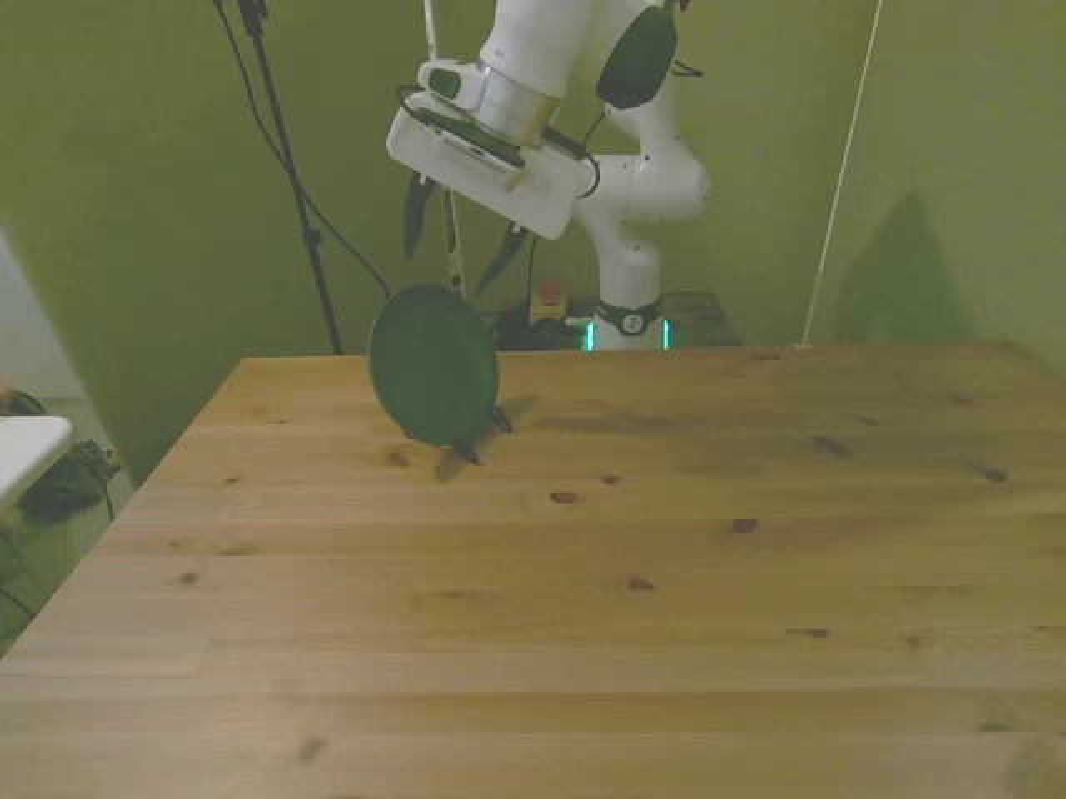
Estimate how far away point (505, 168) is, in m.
0.637
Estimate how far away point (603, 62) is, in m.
0.626
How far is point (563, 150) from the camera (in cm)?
62.9
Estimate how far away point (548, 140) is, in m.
0.627
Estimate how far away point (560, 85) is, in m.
0.587
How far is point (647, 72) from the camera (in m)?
0.625
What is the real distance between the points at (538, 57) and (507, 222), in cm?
16.0
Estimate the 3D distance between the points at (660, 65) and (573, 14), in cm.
12.4
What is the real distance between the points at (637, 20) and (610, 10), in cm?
2.7
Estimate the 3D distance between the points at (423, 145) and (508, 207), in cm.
10.2
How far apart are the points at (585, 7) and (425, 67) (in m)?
0.152
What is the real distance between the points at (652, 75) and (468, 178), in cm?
20.4
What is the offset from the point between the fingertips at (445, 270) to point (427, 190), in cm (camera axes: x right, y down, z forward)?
-1.2, -7.2, -5.4
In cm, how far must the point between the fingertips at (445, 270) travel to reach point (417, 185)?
9.7
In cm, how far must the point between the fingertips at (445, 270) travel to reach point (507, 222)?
9.7
